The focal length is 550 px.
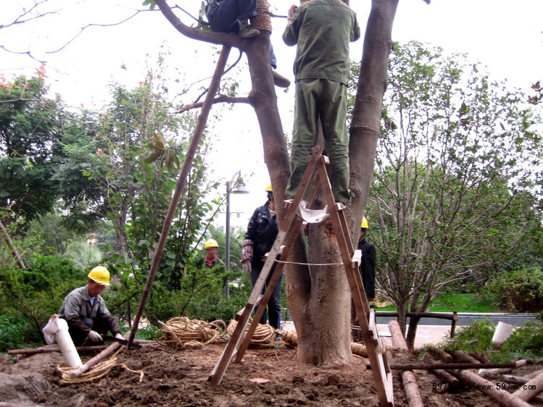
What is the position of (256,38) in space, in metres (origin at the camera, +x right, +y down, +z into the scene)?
(-0.14, -1.49, 4.95)

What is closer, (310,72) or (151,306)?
(310,72)

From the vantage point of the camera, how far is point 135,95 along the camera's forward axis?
51.4 feet

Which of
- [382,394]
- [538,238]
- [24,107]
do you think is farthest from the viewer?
[24,107]

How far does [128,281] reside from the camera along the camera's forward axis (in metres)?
7.16

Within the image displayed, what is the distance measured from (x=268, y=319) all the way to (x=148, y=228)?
2.36m

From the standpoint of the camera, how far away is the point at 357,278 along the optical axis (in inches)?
143

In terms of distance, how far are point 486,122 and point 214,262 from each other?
4.87m

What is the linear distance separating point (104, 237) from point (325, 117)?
38357mm

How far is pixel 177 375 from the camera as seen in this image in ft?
13.6

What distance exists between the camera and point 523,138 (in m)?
7.91

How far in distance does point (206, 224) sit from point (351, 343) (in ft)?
11.1

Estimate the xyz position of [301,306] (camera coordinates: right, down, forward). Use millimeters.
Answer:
(253, 878, 4668)

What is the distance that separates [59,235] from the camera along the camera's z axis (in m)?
31.4

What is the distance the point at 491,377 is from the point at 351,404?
139 cm

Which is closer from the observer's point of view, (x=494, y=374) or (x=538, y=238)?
(x=494, y=374)

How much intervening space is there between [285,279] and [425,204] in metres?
4.23

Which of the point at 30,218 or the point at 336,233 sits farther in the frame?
the point at 30,218

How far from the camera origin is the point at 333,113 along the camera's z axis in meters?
4.19

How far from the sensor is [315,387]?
148 inches

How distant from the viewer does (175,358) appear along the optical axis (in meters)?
4.80

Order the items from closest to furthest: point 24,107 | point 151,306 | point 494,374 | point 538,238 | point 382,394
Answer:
point 382,394
point 494,374
point 151,306
point 538,238
point 24,107

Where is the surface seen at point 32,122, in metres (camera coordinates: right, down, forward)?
(-7.78, -2.63, 17.85)
